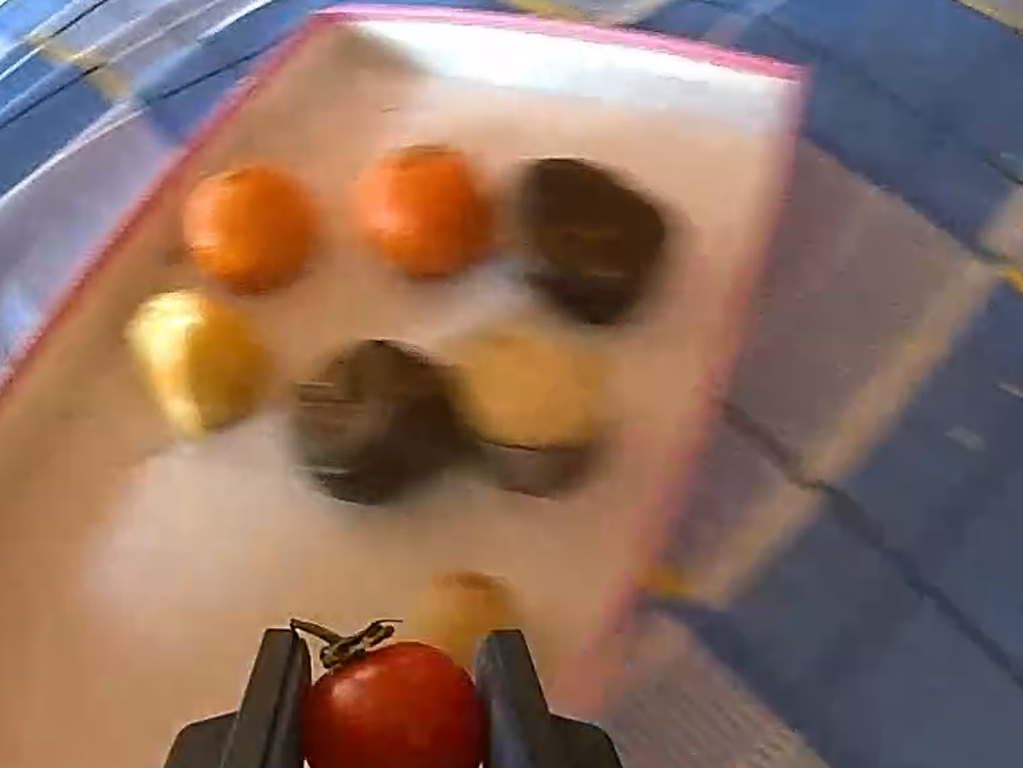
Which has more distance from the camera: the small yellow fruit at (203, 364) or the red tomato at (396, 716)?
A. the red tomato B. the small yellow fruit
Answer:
B. the small yellow fruit
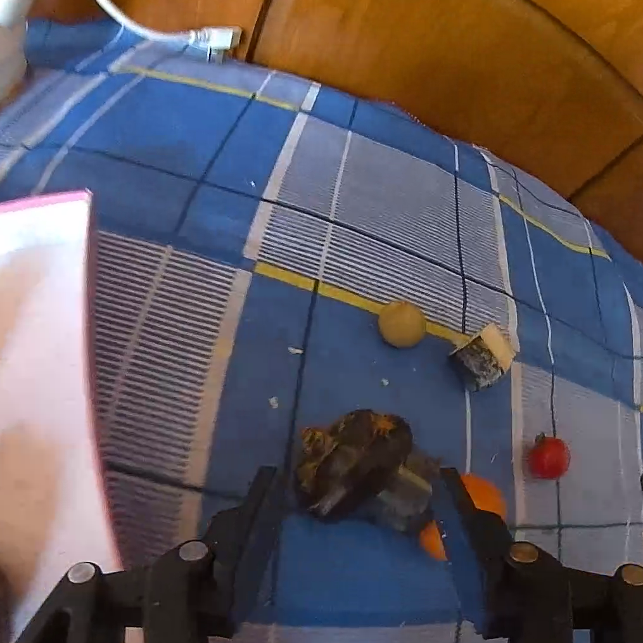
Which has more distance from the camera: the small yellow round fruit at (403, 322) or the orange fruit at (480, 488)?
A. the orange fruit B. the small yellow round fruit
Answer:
B. the small yellow round fruit
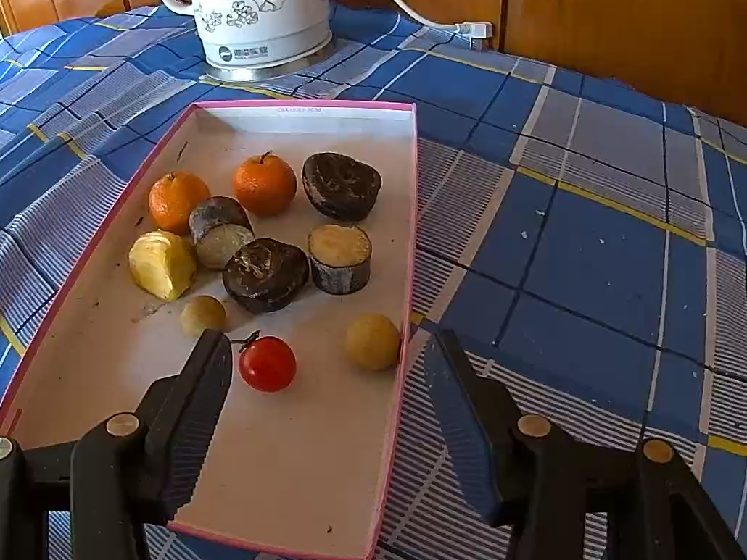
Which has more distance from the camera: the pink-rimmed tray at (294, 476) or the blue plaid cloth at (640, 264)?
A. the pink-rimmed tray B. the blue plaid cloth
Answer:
B. the blue plaid cloth
